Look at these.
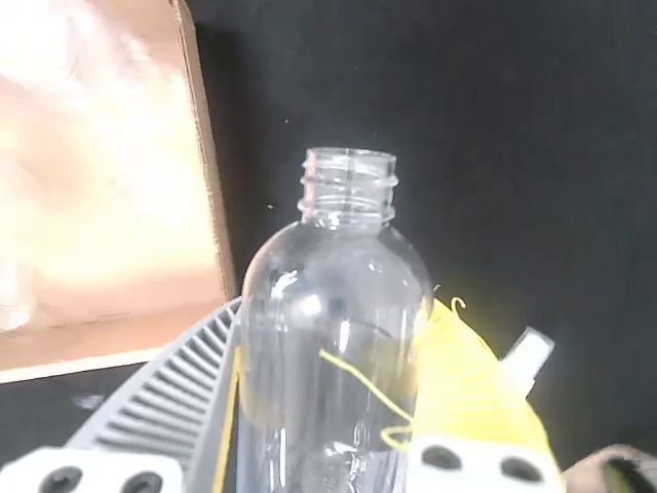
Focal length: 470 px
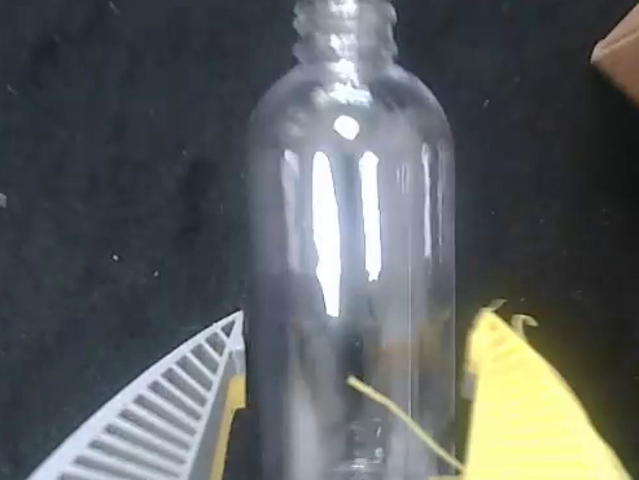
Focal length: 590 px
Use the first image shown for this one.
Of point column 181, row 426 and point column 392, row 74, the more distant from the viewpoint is point column 392, row 74.
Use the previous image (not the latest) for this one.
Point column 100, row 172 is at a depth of 24 cm.
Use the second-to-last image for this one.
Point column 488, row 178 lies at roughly 26 cm from the camera.
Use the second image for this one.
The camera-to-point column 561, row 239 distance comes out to 15 cm.
